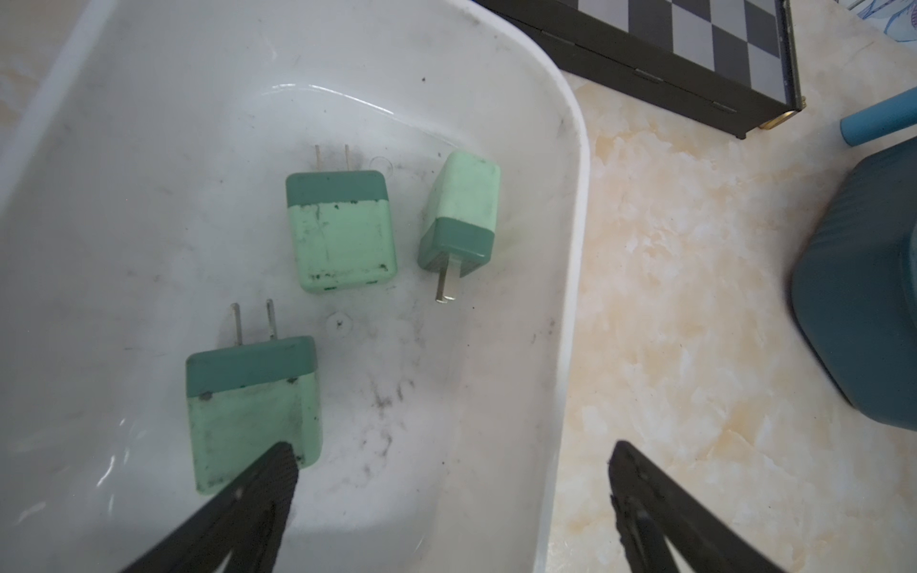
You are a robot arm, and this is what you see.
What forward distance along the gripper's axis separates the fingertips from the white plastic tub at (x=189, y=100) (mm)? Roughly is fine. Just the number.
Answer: 79
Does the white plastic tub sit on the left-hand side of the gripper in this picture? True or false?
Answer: True.
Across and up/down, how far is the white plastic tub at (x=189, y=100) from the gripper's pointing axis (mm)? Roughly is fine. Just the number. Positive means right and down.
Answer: [-104, -91]
